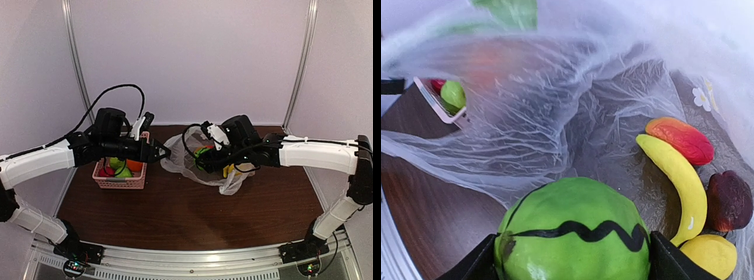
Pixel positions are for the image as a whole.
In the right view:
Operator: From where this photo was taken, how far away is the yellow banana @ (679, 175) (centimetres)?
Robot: Around 21.2 centimetres.
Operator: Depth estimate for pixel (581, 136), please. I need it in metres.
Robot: Around 0.316 metres.
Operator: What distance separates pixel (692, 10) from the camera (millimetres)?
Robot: Around 314 millimetres.
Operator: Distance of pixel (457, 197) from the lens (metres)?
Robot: Around 0.290 metres.
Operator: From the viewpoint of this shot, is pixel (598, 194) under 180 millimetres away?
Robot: Yes.
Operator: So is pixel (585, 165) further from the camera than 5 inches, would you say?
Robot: Yes.
